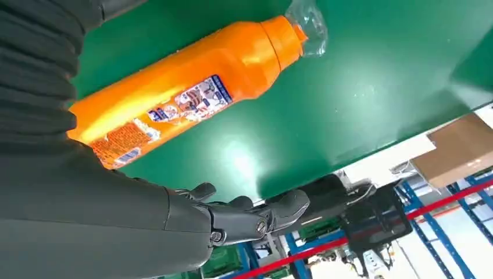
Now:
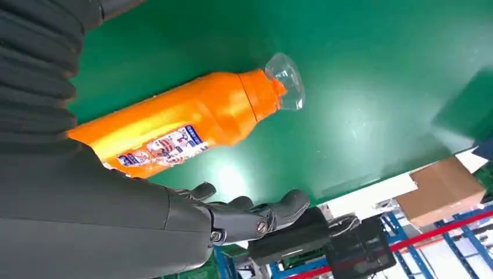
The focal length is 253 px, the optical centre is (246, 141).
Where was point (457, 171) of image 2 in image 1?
[476, 127]
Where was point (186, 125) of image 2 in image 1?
[213, 75]
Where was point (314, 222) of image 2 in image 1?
[332, 188]
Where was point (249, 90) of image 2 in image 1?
[272, 37]
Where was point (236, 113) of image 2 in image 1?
[261, 61]
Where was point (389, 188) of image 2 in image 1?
[406, 149]
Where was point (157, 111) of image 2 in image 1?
[183, 64]
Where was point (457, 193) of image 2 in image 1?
[477, 150]
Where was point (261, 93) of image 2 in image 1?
[284, 39]
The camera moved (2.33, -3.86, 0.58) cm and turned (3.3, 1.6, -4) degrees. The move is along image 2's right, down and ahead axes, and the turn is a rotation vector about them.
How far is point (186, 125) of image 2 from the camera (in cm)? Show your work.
Match in image 1: (213, 75)
Lens distortion: small
Corrected for the turn = (213, 75) rotated by (-3.3, -1.6, 4) degrees = (210, 88)
Disparity in y = 88 − 125 = -37 px
Pixels from centre = 88 − 141 = -53 px
Depth = (focal length × move down − pixels from centre × move ahead) ÷ disparity = (253 × (-3.86) − (-53) × 0.58) ÷ (-37) = (-976.58 − (-30.74)) ÷ (-37) = -945.84 ÷ (-37) = 25.6 cm
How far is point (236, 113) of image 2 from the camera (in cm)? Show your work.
Match in image 1: (261, 61)
Lens distortion: small
Corrected for the turn = (261, 61) rotated by (-3.3, -1.6, 4) degrees = (259, 78)
Disparity in y = 78 − 113 = -35 px
Pixels from centre = 78 − 141 = -63 px
Depth = (focal length × move down − pixels from centre × move ahead) ÷ disparity = (253 × (-3.86) − (-63) × 0.58) ÷ (-35) = (-976.58 − (-36.54)) ÷ (-35) = -940.04 ÷ (-35) = 26.9 cm
